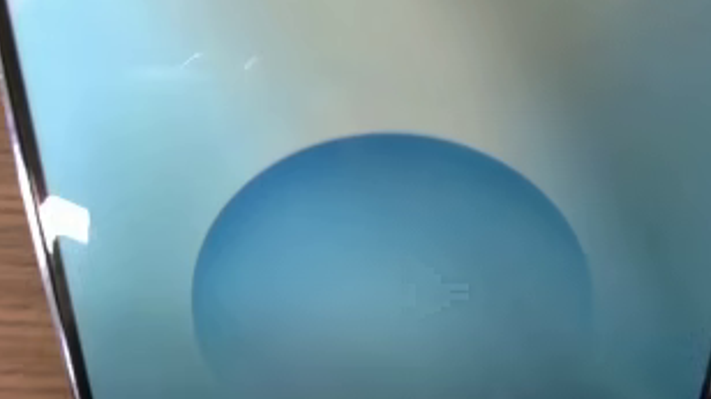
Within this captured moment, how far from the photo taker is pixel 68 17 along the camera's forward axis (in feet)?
0.22

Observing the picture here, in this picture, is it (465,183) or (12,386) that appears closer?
(465,183)

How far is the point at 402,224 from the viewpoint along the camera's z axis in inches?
2.93

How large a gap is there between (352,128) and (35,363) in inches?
3.08

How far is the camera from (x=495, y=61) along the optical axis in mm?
68

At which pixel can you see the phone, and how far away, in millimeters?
[393, 227], 74 millimeters

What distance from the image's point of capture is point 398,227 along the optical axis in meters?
0.07

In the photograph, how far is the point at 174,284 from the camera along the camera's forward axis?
7.7 centimetres

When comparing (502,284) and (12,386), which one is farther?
(12,386)

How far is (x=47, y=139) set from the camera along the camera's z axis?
72 millimetres

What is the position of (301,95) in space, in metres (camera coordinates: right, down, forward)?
(-0.005, -0.010, 0.070)

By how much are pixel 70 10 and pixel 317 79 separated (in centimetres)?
2.2

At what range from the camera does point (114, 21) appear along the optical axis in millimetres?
68

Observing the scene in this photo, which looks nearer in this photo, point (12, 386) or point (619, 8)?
point (619, 8)

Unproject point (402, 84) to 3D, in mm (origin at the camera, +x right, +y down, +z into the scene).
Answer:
(4, -11, 69)

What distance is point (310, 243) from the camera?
0.07 metres

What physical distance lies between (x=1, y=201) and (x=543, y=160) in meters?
0.08
